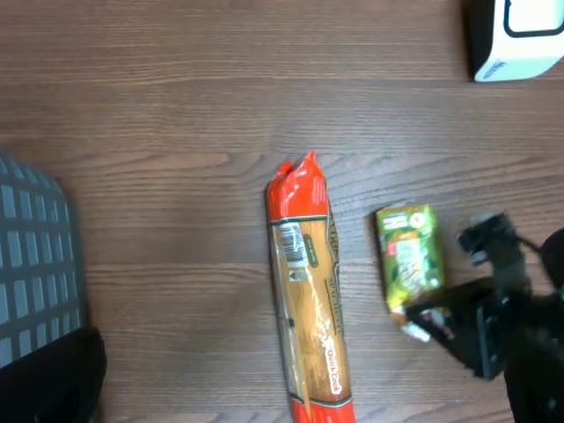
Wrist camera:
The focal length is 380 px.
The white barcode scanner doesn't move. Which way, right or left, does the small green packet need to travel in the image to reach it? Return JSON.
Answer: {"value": "right"}
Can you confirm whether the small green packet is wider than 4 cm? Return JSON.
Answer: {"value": true}
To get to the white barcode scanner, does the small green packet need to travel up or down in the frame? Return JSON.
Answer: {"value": "up"}
